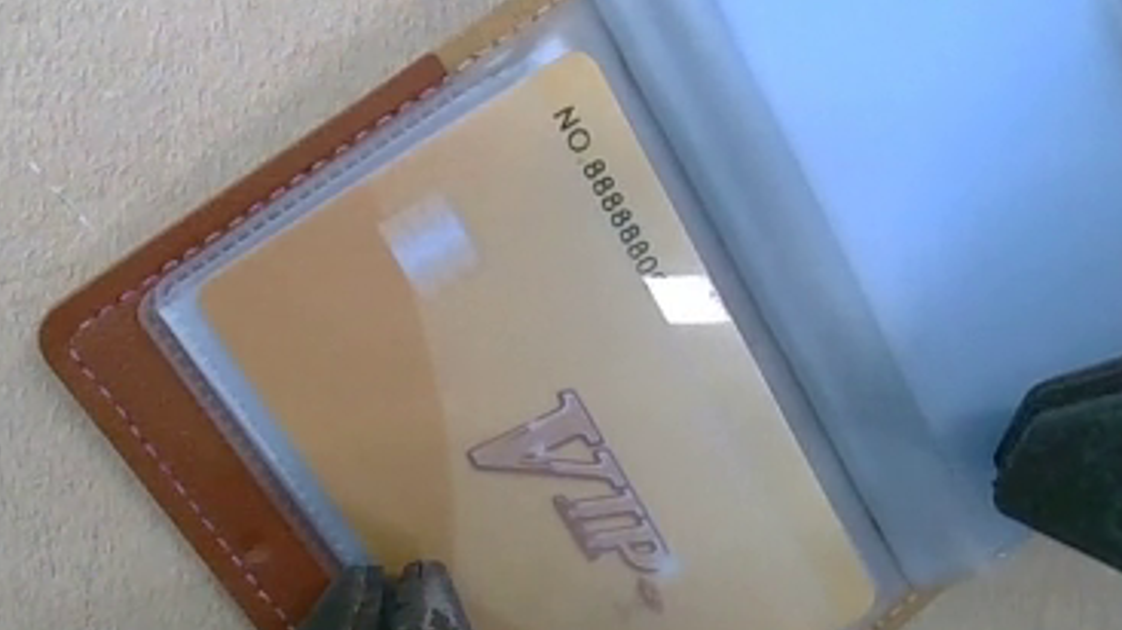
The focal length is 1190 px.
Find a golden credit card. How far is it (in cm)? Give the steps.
Location: (490, 344)
Opposite edges: (368, 547), (735, 327)
Span in the image = √((735 - 368)² + (547 - 327)²) = 428 px
Actual span ≈ 5.4 cm
Depth = focal length · actual span / span in the image = 1190 · 5.4 / 428 = 15.0 cm
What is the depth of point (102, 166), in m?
0.141
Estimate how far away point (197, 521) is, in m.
0.146
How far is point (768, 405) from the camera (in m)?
0.155
